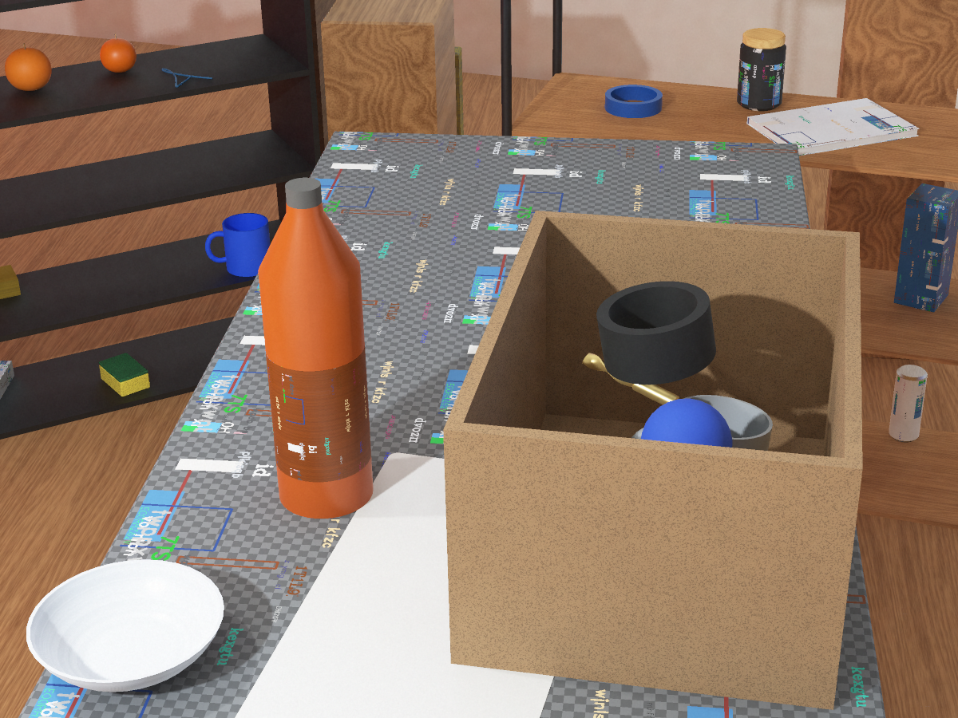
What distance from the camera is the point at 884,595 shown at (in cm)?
246.7

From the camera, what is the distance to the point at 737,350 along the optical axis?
59.78 inches

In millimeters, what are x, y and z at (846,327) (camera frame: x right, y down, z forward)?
(299, -26, 1290)

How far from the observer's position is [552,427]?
157.5 cm

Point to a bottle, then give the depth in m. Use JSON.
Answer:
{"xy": [316, 360], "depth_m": 1.368}

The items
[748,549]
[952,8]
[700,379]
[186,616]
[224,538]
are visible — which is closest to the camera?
[748,549]

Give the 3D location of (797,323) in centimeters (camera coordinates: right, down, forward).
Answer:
(30.0, -3.3, 149.2)

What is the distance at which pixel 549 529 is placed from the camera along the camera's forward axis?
118.6 cm

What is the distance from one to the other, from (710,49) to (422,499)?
10.313 feet

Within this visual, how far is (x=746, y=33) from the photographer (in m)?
2.563

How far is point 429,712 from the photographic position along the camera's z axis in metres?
1.220

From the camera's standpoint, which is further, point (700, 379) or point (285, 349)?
point (700, 379)

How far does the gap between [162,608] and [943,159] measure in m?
1.534

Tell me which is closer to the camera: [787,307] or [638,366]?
[638,366]

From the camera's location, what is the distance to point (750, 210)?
2.034 metres

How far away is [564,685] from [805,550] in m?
0.228

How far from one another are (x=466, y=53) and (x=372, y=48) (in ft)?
5.985

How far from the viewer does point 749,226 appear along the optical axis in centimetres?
146.4
